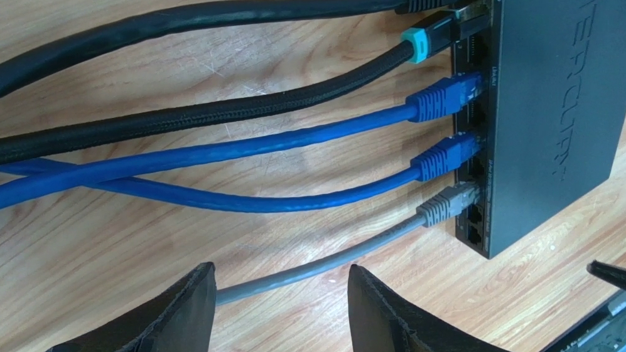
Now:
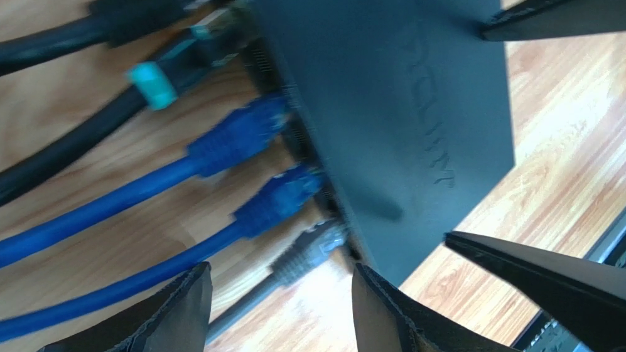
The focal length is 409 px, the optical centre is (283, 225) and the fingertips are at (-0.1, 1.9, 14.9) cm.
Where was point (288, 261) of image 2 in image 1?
[434, 206]
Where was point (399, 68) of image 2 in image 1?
[562, 74]
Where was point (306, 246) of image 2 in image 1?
[450, 198]
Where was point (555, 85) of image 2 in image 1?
out of view
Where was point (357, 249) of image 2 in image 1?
[482, 212]
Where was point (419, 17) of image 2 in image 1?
[591, 37]
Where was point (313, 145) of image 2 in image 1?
[490, 118]
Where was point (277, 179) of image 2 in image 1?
[451, 139]
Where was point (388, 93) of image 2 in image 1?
[551, 90]
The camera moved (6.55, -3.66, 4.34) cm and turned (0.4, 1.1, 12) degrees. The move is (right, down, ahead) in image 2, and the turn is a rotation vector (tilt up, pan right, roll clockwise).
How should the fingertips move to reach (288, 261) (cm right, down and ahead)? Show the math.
In image 1: (434, 206)
Lens distortion: small
Corrected for the turn = (434, 206) rotated by (-0.4, -1.1, -12) degrees = (418, 179)
Parallax in x = 418 - 288 = 130 px
Pixels from centre = 418 - 283 = 135 px
Depth = (focal length * move right - pixels from centre * move ahead) / parallax = (409 * 6.55 - 135 * 4.34) / 130 = (2678.95 - 585.9) / 130 = 2093.05 / 130 = 16.1 cm
Right of the camera = (x - centre x) * depth / focal length = (288 - 283) * 16.1 / 409 = 0.2 cm
Down from the camera = (y - centre y) * depth / focal length = (261 - 225) * 16.1 / 409 = 1.4 cm
Offset = (right, down, depth) - fingertips = (0.2, 1.4, 16.1) - (-0.1, 1.9, 14.9) = (0.3, -0.5, 1.2) cm
Is that point where the fingertips would close? maybe
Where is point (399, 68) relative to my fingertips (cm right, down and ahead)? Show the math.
In image 1: (562, 74)
Lens distortion: small
Corrected for the turn = (562, 74) rotated by (-0.4, -1.1, -12) degrees = (513, 26)
Parallax in x = 513 - 399 = 114 px
Pixels from centre = 513 - 283 = 230 px
Depth = (focal length * move right - pixels from centre * move ahead) / parallax = (409 * 6.55 - 230 * 4.34) / 114 = (2678.95 - 998.2) / 114 = 1680.75 / 114 = 14.7 cm
Right of the camera = (x - centre x) * depth / focal length = (399 - 283) * 14.7 / 409 = 4.2 cm
Down from the camera = (y - centre y) * depth / focal length = (68 - 225) * 14.7 / 409 = -5.6 cm
Offset = (right, down, depth) - fingertips = (4.2, -5.6, 14.7) - (-0.1, 1.9, 14.9) = (4.3, -7.5, -0.2) cm
Is that point where the fingertips would close? no
